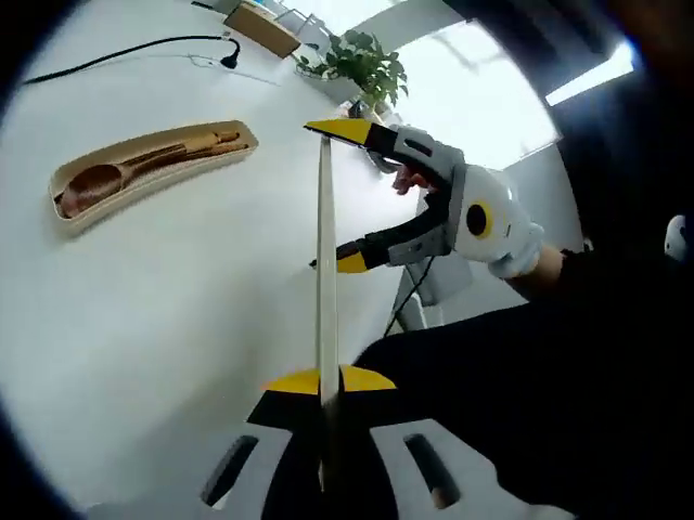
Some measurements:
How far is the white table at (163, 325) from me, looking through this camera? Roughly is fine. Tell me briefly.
The camera is 12 cm from the white table at (163, 325).

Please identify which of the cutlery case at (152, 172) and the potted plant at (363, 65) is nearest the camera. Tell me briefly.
Pretty sure it's the cutlery case.

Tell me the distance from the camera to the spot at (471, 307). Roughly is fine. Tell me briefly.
The spot at (471, 307) sits about 200 cm away.

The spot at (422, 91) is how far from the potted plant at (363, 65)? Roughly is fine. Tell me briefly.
Around 173 cm, point to point.

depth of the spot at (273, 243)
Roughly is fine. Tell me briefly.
That's 24 cm.

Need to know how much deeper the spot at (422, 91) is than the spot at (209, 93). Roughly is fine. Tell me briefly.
Depth difference is 155 cm.

